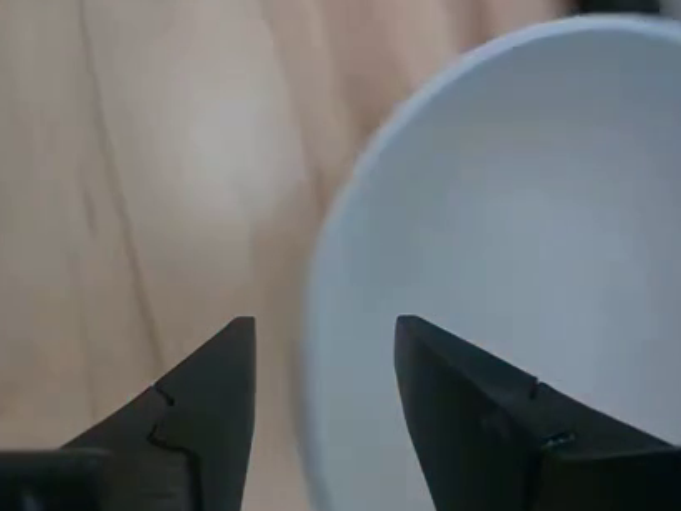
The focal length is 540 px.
### From this vantage point, how far off is pixel (100, 267)? Tell me briefly.
154 millimeters from the camera.

### So how far away from us is pixel (30, 35) in this picture? Tell me briefly.
Maybe 150 millimeters.

### Depth to pixel (468, 433), please. Answer in a sentence.
The camera is 79 millimeters from pixel (468, 433).

